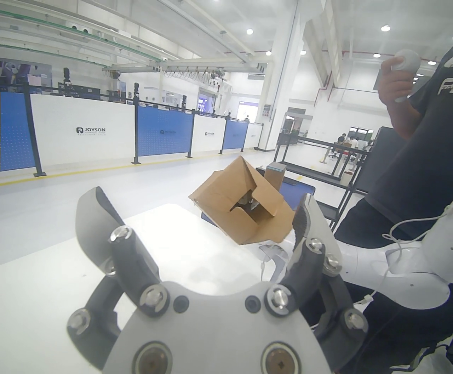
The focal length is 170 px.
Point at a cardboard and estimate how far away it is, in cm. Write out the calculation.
Pixel: (274, 174)
Edges: (264, 172), (283, 178)
Span in pixels = √((283 - 264)² + (178 - 172)²) = 20 px
Real span ≈ 8.4 cm
Distance = focal length × real span / span in pixels = 170 × 8.4 / 20 = 71.4 cm
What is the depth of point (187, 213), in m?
0.839
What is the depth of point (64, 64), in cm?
436.3
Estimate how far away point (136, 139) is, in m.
3.209
